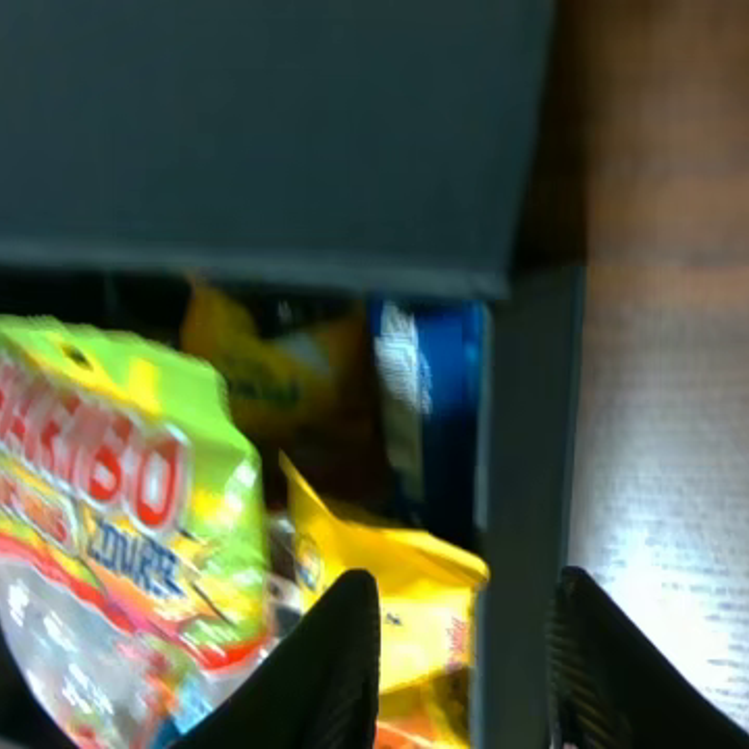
(1) Where the dark lid seen at (279,142) is the reference, is the yellow snack packet seen at (431,575) right or left of it in the photo?
Solution: Right.
(2) Down or up — which way should the gripper shift in the frame to approach the dark lid seen at (279,142)?
Solution: Up.
(3) Considering only the image's vertical axis, to reach the yellow snack packet seen at (431,575), which way does the dark lid seen at (279,142) need to move?
Solution: Down.
